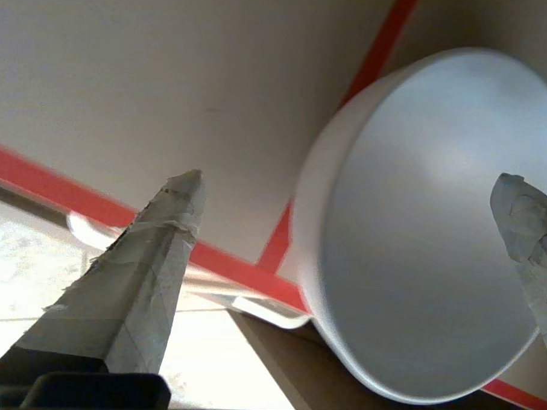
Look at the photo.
Checking: how far is point column 339, row 53 from point column 290, row 105?
(A) 1.2 inches
(B) 1.8 inches
-> A
Which is the more faraway one, point column 290, row 105 or point column 72, row 252?
(A) point column 72, row 252
(B) point column 290, row 105
-> A
Verify: point column 478, row 297 has smaller depth from the camera than point column 414, row 380.
(A) Yes
(B) No
-> B
How far back from the lens is point column 236, row 253?
(A) 3.3 inches
(B) 6.3 inches
-> B
What is the depth value of point column 514, row 104?
(A) 5.2 inches
(B) 2.4 inches
-> A
distance camera point column 339, row 53
(A) 6.4 inches
(B) 3.0 inches
(C) 13.9 inches
-> A
